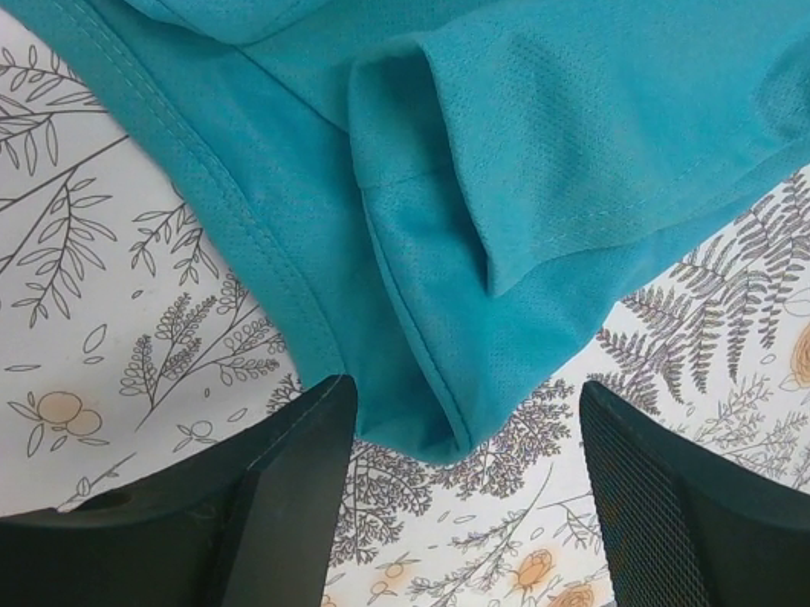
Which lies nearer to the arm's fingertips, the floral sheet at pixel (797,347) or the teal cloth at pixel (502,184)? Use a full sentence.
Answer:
In the comparison of the floral sheet and the teal cloth, the gripper's nearest is the teal cloth.
